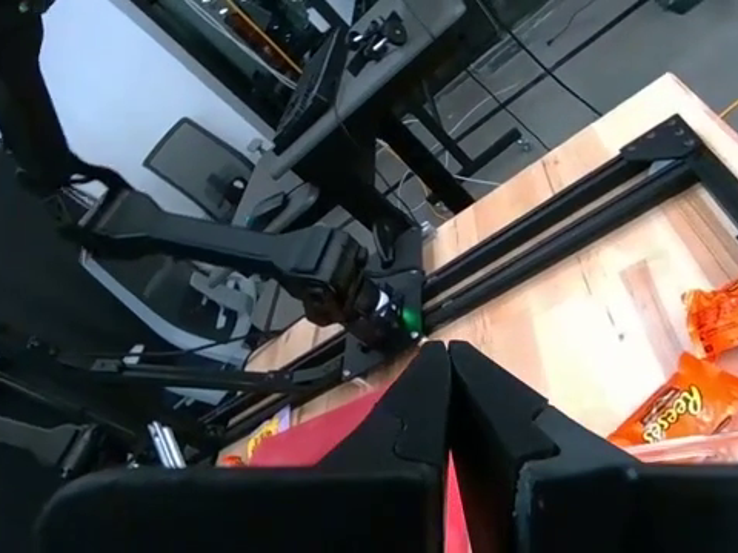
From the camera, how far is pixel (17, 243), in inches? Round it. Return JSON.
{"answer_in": 86}
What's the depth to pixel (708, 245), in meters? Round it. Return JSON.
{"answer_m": 0.37}
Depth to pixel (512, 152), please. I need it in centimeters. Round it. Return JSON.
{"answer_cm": 222}
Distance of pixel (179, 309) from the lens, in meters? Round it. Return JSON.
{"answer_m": 1.91}
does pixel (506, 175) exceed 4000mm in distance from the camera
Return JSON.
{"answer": false}
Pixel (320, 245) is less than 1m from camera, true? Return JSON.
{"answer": true}
